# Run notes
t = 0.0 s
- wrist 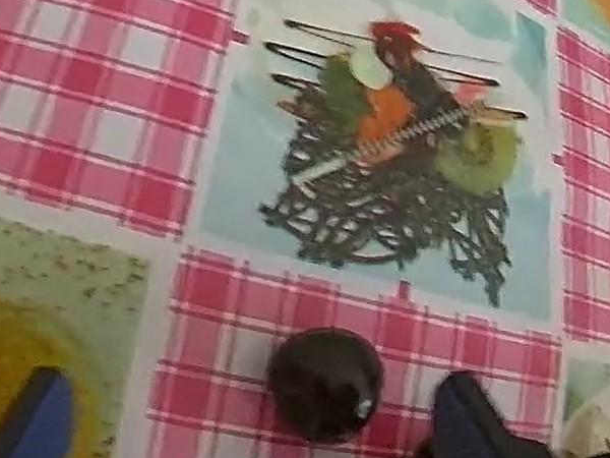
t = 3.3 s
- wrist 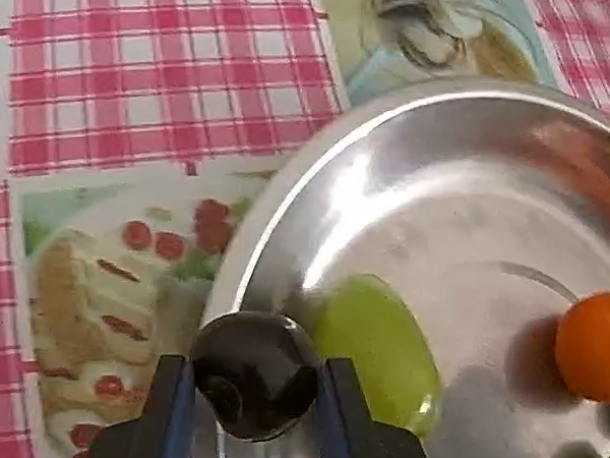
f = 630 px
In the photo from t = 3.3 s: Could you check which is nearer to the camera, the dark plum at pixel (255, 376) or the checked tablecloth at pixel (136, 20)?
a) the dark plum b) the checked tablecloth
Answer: a
